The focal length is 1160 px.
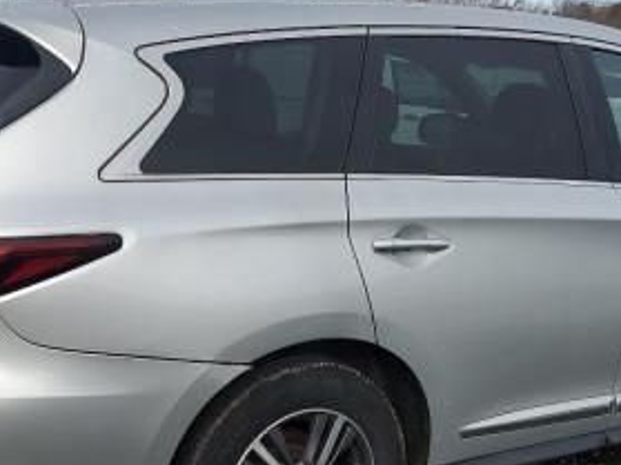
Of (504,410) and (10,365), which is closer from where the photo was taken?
(10,365)

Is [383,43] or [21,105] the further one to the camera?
[383,43]

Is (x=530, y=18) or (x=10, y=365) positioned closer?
(x=10, y=365)

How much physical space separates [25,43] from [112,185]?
0.49 m

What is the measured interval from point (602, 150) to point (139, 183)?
1.83m

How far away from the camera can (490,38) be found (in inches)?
159

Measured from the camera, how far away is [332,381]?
11.0 ft

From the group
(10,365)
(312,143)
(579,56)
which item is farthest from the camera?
(579,56)

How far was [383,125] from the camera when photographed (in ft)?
11.8

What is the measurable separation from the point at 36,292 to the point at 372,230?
1019 millimetres

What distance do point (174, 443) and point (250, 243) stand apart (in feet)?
1.91

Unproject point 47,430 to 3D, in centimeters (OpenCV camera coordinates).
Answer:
(-67, 50, 293)

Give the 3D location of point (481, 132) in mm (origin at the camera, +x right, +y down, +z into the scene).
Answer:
(568, -329, 3854)

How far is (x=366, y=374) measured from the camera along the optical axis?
3487 mm

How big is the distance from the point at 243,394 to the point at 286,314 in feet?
0.82

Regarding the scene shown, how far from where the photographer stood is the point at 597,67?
13.9 feet

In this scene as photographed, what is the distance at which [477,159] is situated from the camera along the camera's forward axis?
3788 millimetres

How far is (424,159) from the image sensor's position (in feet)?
12.0

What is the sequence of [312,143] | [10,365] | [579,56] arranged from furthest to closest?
[579,56], [312,143], [10,365]

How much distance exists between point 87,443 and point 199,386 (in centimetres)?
33

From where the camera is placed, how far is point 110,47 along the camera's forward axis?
10.5ft

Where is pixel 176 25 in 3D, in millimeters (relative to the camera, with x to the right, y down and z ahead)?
(-379, -586, 3364)

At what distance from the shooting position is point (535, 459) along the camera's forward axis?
12.9ft
